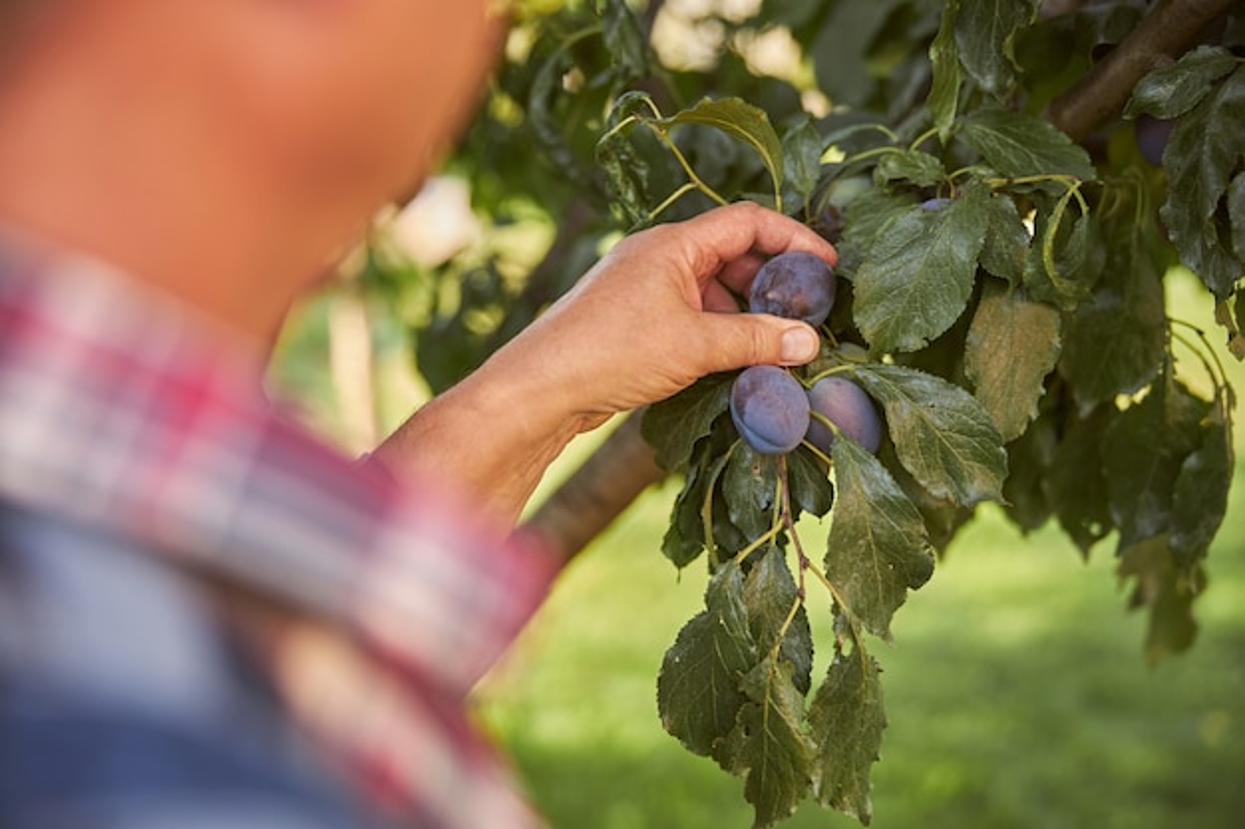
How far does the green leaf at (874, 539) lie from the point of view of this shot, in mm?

1230 mm.

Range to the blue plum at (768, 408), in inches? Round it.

48 in.

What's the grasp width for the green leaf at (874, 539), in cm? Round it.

5 cm.

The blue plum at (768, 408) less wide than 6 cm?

Yes.

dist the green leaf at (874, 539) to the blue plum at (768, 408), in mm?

77 mm.

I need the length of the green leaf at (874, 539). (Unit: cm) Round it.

9 cm.

